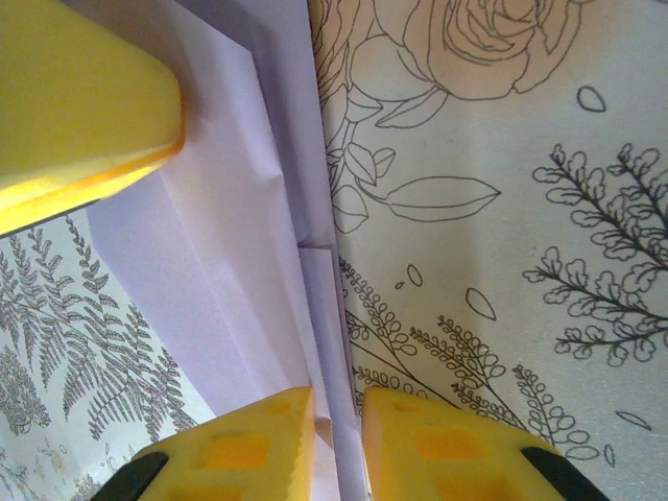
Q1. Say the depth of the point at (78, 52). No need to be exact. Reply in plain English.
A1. Looking through the camera, the point at (78, 52) is about 67 mm away.

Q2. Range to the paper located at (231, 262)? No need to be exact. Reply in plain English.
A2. Relative to the camera, the paper located at (231, 262) sits at a depth of 101 mm.

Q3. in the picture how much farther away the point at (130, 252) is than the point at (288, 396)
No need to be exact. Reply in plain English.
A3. The depth gap between the point at (288, 396) and the farther point at (130, 252) is 42 mm.

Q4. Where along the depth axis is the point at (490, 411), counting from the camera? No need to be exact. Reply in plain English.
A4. From the viewpoint of this photo, the point at (490, 411) is 78 mm away.

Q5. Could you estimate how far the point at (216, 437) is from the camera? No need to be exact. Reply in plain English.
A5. The range from the camera to the point at (216, 437) is 69 mm.

